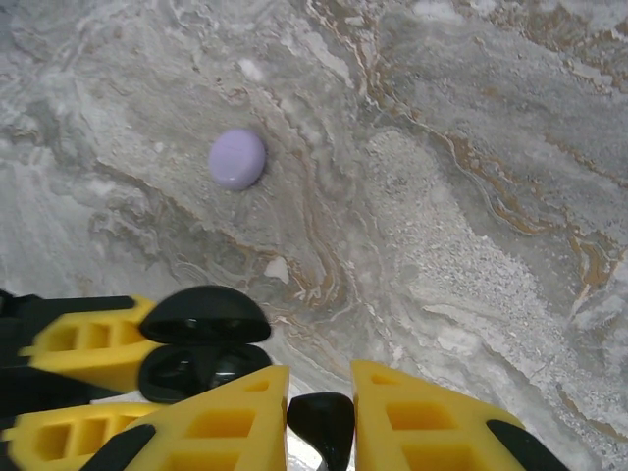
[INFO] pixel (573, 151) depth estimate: 0.22m
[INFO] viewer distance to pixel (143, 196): 0.36m
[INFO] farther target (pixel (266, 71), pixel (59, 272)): pixel (59, 272)
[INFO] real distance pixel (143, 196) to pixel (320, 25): 0.22m
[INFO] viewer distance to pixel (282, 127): 0.31m
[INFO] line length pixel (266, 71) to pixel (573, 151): 0.24m
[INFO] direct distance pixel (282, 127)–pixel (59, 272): 0.28m
